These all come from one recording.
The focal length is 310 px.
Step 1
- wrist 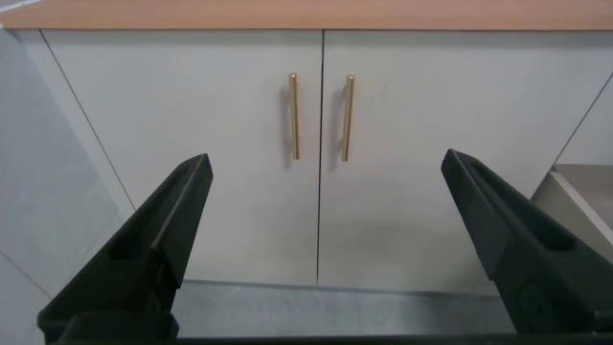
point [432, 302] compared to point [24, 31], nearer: Point [24, 31]
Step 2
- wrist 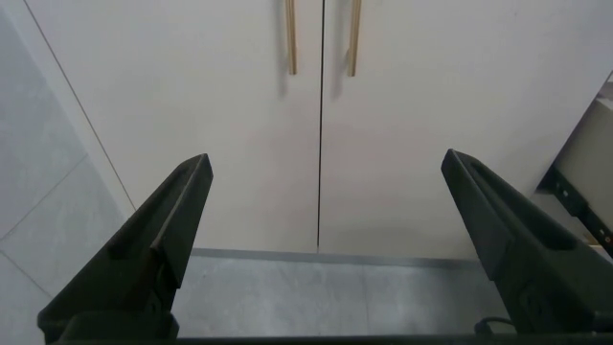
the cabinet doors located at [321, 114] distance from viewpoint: 49.7 centimetres
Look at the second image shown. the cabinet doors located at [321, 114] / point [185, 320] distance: 58.6 centimetres
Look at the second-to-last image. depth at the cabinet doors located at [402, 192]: 59.7 centimetres
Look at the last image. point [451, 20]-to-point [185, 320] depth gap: 33.3 centimetres
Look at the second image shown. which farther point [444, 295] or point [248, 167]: Point [444, 295]
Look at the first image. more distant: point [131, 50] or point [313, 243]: Point [313, 243]
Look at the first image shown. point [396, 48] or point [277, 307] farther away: Point [277, 307]
